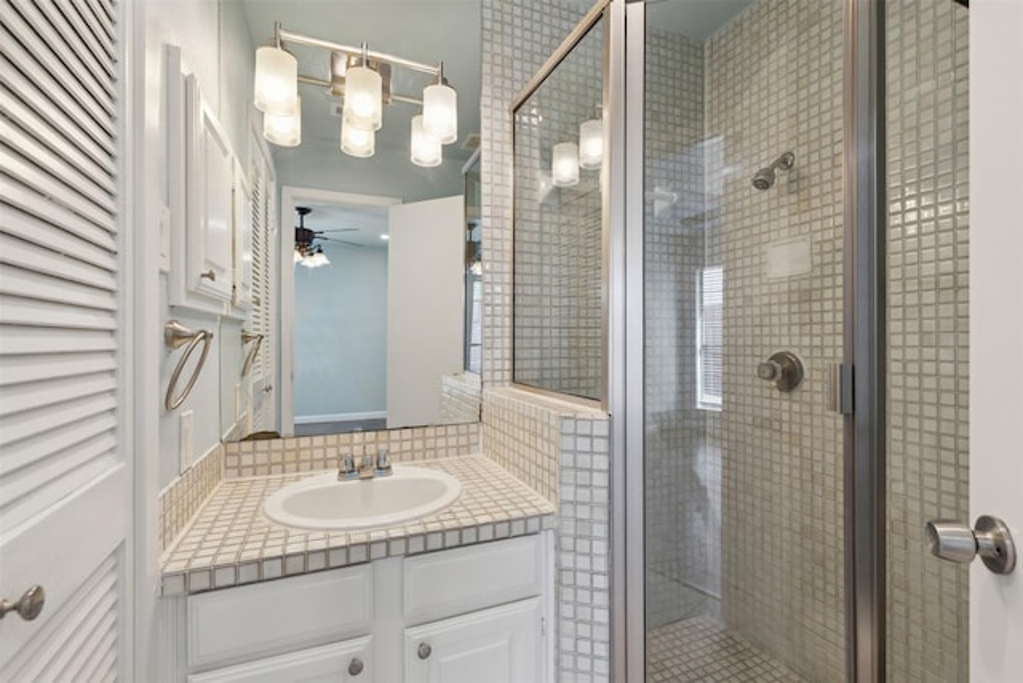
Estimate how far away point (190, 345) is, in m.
0.93
